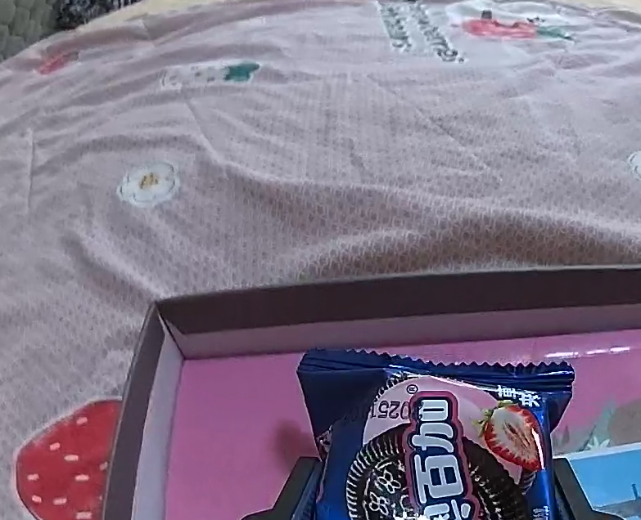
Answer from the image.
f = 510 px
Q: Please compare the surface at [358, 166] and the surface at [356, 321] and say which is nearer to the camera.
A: the surface at [356, 321]
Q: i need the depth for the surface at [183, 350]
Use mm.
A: around 172 millimetres
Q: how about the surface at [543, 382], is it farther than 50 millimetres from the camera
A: yes
